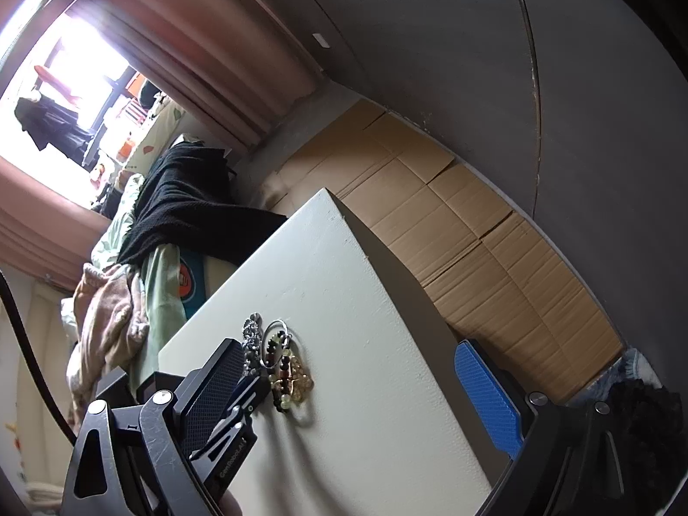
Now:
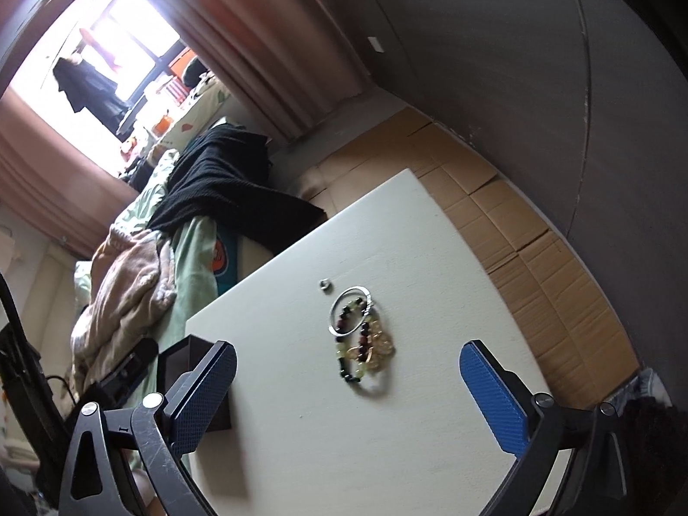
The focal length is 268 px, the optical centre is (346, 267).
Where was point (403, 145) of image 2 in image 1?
[358, 140]
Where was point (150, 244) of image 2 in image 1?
[120, 280]
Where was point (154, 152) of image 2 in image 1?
[121, 178]
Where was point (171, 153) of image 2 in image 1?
[135, 179]
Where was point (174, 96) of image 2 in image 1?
[135, 118]
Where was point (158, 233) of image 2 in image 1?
[127, 267]
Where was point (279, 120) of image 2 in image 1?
[236, 129]
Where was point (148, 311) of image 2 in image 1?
[127, 345]
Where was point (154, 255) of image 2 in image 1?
[125, 289]
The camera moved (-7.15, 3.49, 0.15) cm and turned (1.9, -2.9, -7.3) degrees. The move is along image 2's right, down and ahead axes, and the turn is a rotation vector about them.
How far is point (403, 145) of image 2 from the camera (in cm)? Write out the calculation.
Match in image 1: (358, 140)
Lens distortion: too large to triangulate
Depth by eye ≈ 100.2 cm
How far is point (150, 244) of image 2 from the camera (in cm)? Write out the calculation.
Match in image 1: (120, 280)
Lens distortion: too large to triangulate
Depth by eye ≈ 56.2 cm
